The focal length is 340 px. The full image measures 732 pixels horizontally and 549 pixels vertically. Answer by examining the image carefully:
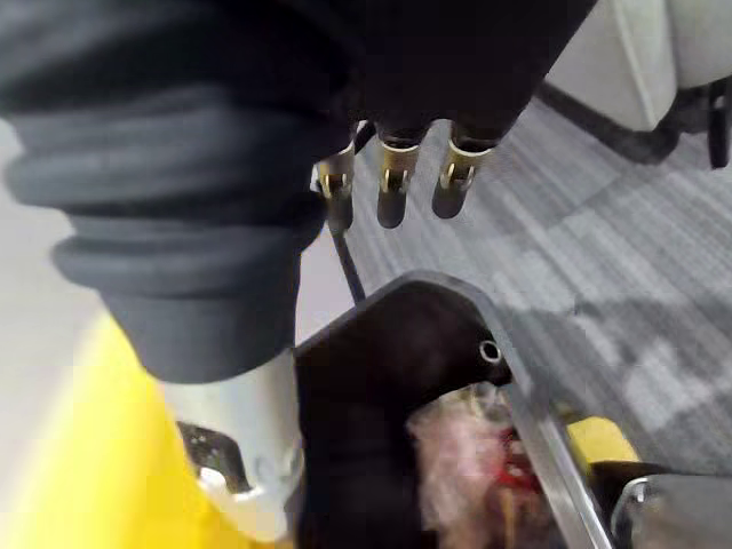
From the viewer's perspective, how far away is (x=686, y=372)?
17.45 inches

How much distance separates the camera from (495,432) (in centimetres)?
43.6

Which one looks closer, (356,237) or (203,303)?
(203,303)

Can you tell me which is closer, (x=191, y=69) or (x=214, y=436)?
(x=191, y=69)

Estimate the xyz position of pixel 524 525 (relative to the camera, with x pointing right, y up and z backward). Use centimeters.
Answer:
(19.2, -27.2, -38.9)

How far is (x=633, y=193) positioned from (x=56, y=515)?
72.6cm

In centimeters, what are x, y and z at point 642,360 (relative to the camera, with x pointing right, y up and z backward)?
(39.9, -10.5, -47.8)

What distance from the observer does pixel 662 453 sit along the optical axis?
0.434 m

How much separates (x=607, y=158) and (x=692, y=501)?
0.602 m

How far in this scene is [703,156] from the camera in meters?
0.497

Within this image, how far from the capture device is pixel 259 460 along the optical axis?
0.067 meters

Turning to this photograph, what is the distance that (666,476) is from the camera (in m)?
0.194

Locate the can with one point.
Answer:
[520,400]

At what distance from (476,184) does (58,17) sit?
807 mm

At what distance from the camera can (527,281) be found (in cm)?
61.9

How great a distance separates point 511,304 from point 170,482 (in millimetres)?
628

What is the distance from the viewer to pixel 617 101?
41.3 cm

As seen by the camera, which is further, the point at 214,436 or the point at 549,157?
the point at 549,157
